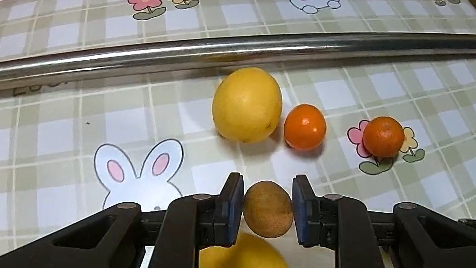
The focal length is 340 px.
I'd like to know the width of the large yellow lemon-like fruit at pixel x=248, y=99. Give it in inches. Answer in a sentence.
The large yellow lemon-like fruit at pixel x=248, y=99 measures 2.1 in across.
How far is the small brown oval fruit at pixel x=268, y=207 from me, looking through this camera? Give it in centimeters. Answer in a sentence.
Looking through the camera, the small brown oval fruit at pixel x=268, y=207 is about 13.7 cm away.
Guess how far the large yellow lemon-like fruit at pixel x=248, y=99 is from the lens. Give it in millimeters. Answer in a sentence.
In this image, the depth of the large yellow lemon-like fruit at pixel x=248, y=99 is roughly 250 mm.
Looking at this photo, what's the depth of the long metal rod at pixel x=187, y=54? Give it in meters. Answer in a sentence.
The estimated depth of the long metal rod at pixel x=187, y=54 from the camera is 0.295 m.
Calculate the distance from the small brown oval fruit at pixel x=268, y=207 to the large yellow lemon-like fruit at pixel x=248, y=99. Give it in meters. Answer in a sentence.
A straight line from the small brown oval fruit at pixel x=268, y=207 to the large yellow lemon-like fruit at pixel x=248, y=99 would be 0.123 m long.
